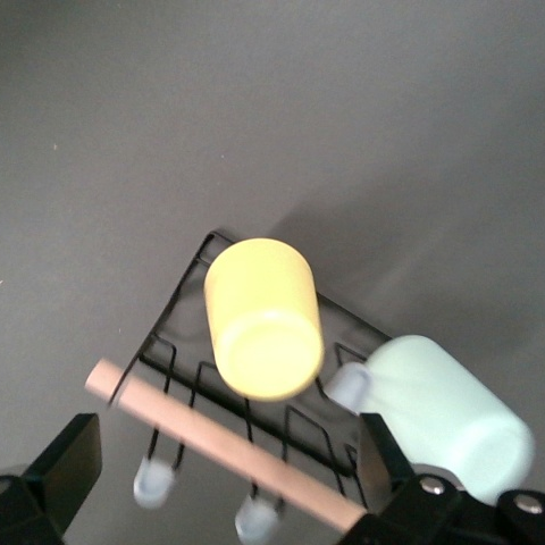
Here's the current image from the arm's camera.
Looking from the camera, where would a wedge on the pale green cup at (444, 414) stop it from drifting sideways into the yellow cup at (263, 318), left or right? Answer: left
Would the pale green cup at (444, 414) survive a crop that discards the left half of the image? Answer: yes
